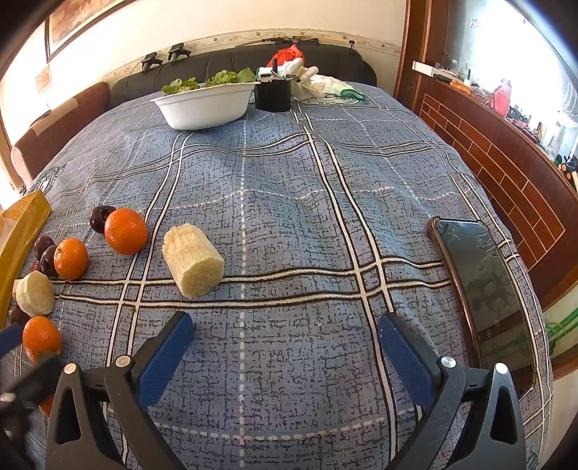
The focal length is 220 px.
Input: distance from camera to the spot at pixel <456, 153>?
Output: 203 millimeters.
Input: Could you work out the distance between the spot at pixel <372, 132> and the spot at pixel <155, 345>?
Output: 300 millimeters.
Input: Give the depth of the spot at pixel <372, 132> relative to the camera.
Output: 239 millimeters.
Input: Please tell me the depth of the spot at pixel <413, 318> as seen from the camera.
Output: 105 millimeters.
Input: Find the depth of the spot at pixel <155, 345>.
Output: 73 millimeters.
